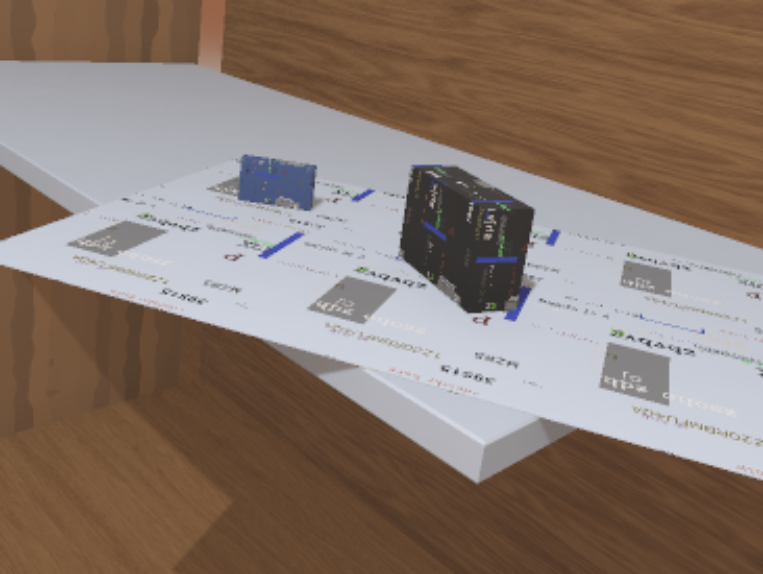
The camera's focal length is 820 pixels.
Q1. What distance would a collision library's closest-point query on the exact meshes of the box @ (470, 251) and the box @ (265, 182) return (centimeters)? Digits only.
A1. 14

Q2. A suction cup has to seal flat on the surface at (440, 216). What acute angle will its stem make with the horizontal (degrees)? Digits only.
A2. 0

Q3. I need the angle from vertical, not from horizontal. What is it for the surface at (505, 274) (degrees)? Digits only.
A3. 0

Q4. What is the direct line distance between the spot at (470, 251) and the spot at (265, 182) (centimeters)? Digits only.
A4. 29

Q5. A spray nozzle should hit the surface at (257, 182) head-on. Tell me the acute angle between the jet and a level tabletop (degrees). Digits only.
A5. 0

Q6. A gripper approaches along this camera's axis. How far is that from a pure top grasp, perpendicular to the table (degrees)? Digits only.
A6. 68

